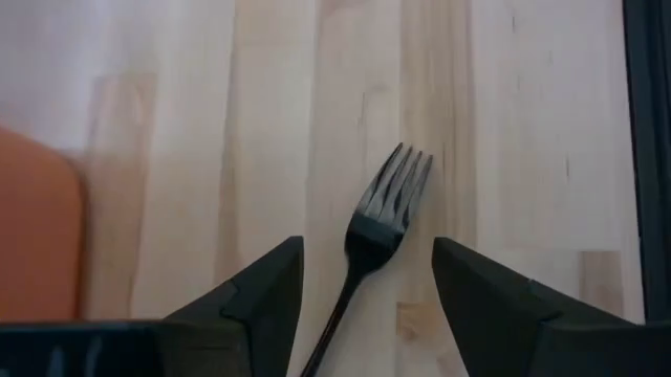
Operator: gap between jaw tips and the dark fork near <385, 209> in cm? No need to be exact.
Robot: The gap between the jaw tips and the dark fork near <385, 209> is about 5 cm.
